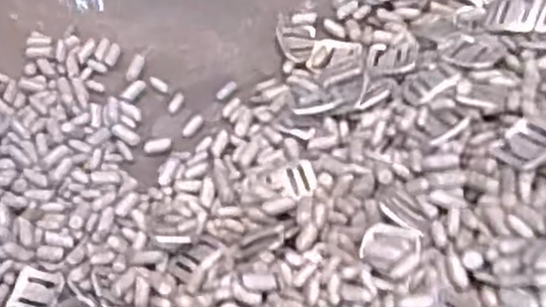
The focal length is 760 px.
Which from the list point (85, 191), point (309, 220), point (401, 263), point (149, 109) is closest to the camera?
point (401, 263)

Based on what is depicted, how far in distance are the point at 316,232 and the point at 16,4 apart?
301mm

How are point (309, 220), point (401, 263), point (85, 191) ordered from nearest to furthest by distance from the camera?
1. point (401, 263)
2. point (309, 220)
3. point (85, 191)

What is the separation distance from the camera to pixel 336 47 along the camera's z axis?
554 mm

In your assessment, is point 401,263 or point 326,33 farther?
point 326,33

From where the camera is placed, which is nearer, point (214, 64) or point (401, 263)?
point (401, 263)

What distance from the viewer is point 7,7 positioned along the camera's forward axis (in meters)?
0.564

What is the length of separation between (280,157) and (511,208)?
0.155m

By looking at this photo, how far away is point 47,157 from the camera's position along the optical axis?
49.8 centimetres

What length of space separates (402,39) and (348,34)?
41mm

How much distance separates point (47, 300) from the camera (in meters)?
0.445

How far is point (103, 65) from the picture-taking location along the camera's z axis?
1.798 ft

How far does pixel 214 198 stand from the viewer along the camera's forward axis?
1.609 ft

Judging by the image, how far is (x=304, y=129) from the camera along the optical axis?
0.505 m

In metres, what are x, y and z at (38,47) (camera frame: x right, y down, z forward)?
(-0.173, -0.079, 0.547)

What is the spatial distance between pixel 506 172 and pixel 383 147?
0.258ft

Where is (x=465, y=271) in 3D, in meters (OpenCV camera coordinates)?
(0.094, 0.059, 0.390)

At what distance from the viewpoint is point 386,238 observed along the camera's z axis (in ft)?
1.309

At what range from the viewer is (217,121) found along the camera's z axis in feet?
1.750

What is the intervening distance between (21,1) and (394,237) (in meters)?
0.345

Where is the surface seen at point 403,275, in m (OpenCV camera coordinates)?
(0.064, 0.061, 0.388)

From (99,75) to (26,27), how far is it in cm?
7.5

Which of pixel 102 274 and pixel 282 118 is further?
pixel 282 118
